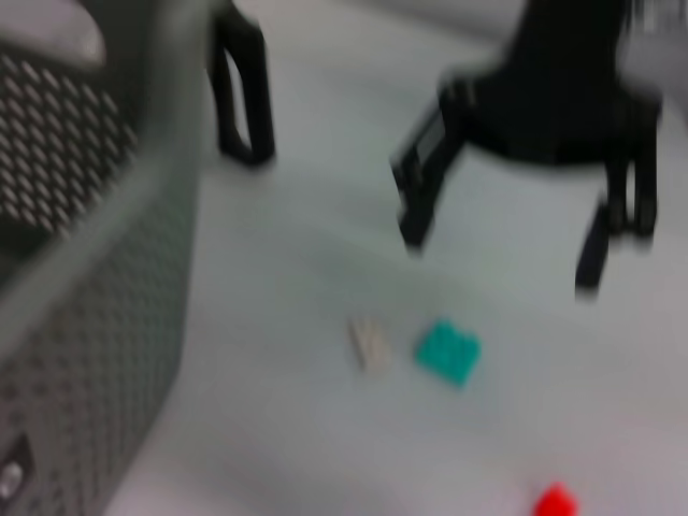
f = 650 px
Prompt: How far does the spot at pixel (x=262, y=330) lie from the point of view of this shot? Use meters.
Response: About 0.36 m from the camera.

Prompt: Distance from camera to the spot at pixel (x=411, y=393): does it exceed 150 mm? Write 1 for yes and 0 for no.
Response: 1

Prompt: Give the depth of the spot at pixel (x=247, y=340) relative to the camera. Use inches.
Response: It's about 14 in away.

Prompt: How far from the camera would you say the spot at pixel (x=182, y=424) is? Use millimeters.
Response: Around 312 mm.

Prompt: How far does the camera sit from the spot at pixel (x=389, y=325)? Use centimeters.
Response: I'd say 39 cm.

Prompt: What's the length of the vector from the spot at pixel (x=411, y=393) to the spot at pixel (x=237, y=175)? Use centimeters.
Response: Looks like 21 cm.

